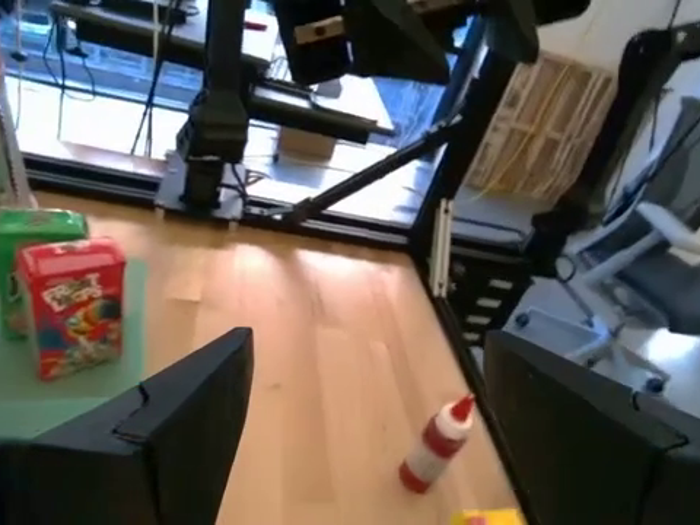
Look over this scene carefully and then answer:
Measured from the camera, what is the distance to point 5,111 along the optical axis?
0.493 m

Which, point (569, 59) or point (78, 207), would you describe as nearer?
point (78, 207)

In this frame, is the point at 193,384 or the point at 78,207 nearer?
the point at 193,384

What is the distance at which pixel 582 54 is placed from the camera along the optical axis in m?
3.498

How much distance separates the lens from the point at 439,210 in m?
0.756

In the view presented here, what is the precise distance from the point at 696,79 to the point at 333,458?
3.951 m

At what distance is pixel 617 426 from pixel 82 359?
1.504ft

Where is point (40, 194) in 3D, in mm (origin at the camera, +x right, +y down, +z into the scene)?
(-435, -95, 634)

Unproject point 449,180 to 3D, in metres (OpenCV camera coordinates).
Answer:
(0.152, -0.127, 0.738)

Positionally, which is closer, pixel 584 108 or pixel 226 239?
pixel 226 239

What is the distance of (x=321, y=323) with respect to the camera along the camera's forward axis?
0.598m

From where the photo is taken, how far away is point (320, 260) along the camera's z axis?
0.717 meters

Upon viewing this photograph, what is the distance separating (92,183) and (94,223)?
0.099m

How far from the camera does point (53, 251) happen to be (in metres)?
0.369

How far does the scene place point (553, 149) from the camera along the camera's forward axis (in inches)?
150.05

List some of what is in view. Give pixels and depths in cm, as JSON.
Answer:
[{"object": "bottle", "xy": [436, 444], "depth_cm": 40.6}]

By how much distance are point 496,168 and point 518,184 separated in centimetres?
24.1

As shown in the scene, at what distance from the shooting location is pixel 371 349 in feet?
1.921
